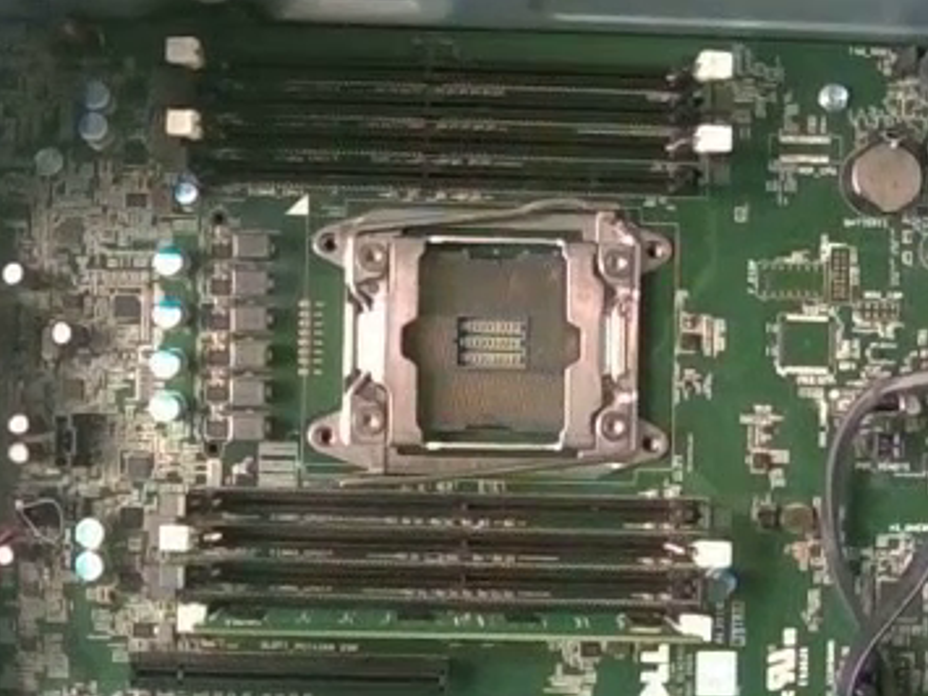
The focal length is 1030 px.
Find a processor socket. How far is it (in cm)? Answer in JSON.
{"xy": [490, 328], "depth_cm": 30.0}
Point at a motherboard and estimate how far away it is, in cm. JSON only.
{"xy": [424, 362], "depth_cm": 29.9}
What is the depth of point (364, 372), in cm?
29.7
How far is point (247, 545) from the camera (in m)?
0.30
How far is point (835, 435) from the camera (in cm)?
29.3
